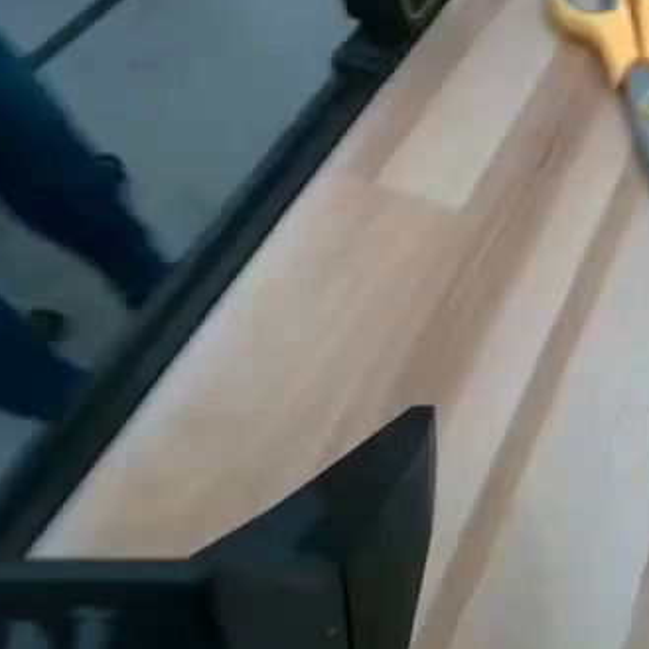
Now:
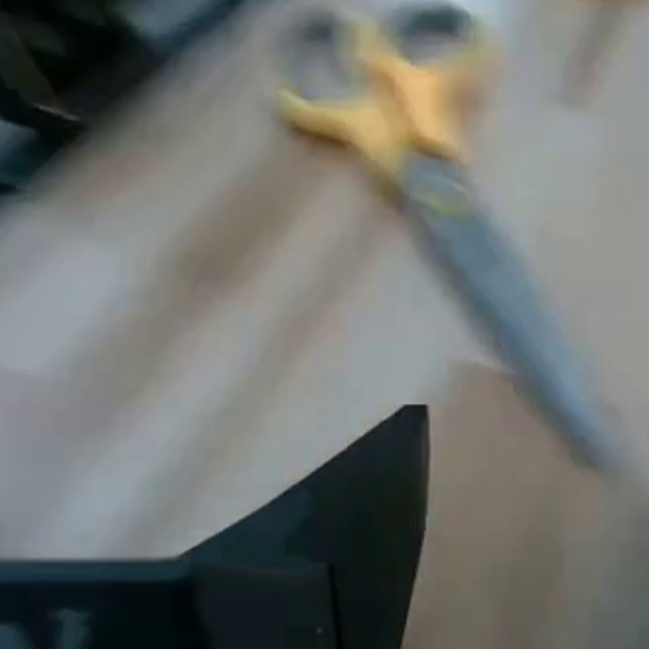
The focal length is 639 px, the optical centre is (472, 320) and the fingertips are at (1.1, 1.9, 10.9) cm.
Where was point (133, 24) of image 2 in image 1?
out of view
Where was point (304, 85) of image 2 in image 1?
out of view
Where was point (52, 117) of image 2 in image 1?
[403, 16]
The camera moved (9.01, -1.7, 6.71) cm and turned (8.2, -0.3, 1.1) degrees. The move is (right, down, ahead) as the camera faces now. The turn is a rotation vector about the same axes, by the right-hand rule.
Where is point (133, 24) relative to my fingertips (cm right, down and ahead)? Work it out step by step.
Match in image 1: out of view, so can't triangulate
Estimated depth ~ 19.9 cm
Right of the camera ~ -10.7 cm
Down from the camera ~ -9.3 cm
From the fingertips = (right, down, depth) - fingertips = (-10.7, -9.3, 19.9) - (1.1, 1.9, 10.9) = (-11.8, -11.2, 9.0) cm
Between the fingers? no
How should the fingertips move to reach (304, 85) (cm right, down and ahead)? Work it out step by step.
Match in image 1: out of view, so can't triangulate
Estimated depth ~ 22.5 cm
Right of the camera = (x - centre x) * depth / focal length = (304 - 472) * 22.5 / 639 = -5.9 cm
Down from the camera = (y - centre y) * depth / focal length = (85 - 320) * 22.5 / 639 = -8.3 cm
From the fingertips = (right, down, depth) - fingertips = (-5.9, -8.3, 22.5) - (1.1, 1.9, 10.9) = (-7.0, -10.2, 11.6) cm
Between the fingers? no
